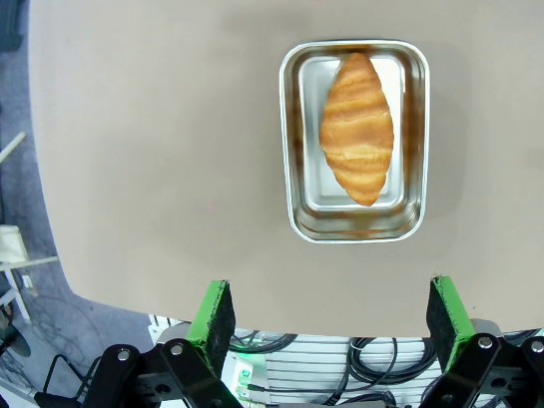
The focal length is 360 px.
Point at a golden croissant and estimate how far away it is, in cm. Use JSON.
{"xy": [356, 129], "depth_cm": 31.0}
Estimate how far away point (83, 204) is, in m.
0.403
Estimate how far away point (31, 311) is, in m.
1.687
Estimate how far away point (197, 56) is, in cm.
33.8
